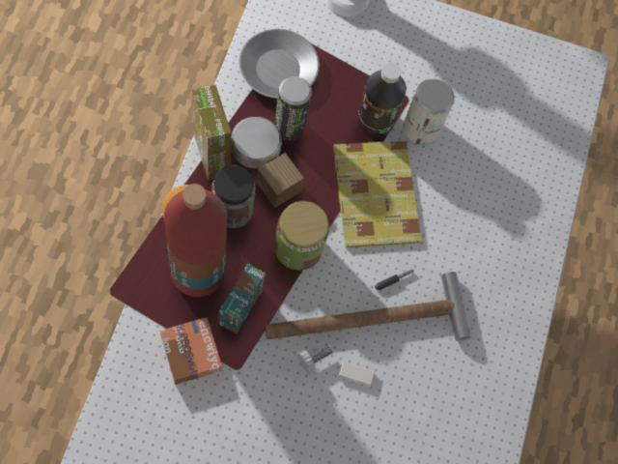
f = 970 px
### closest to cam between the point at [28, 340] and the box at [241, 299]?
the box at [241, 299]

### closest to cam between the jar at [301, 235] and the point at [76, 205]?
the jar at [301, 235]

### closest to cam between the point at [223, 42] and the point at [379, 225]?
the point at [379, 225]

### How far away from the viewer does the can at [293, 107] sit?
157 cm

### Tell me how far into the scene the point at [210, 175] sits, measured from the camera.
162 cm

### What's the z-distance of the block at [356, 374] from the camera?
153 cm

